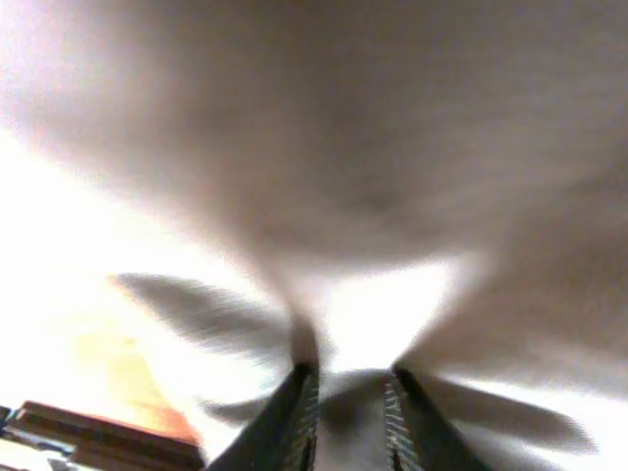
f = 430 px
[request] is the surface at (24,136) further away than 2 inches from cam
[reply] yes
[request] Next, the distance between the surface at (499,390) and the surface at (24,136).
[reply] I get 4.5 inches.
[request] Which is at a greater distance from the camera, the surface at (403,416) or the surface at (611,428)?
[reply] It would be the surface at (611,428).
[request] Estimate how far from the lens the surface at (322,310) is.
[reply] Roughly 3.7 inches from the viewpoint.
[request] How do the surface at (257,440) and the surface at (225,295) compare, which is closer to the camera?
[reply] The surface at (257,440), I think.
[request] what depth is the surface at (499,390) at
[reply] Close to 3.9 inches.
